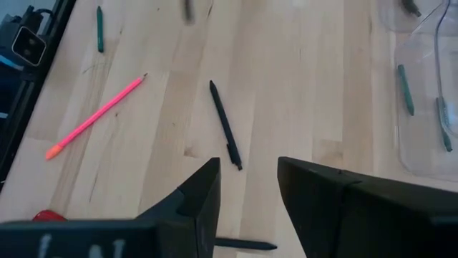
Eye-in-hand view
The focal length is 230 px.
[request] Fingertips to the black pen at (234, 156), what's the distance? (in millimeters) Return JSON.
[reply] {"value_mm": 230}
[request] What side-to-side motion aligns the claw with the pink pencil at (53, 151)? (in millimeters) Return JSON. Count right as positive.
[reply] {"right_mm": -262}
[request] Forward gap along the gripper's pointing direction between gripper tips and the pink pencil at (53, 151)? (in millimeters) Return JSON.
[reply] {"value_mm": 198}
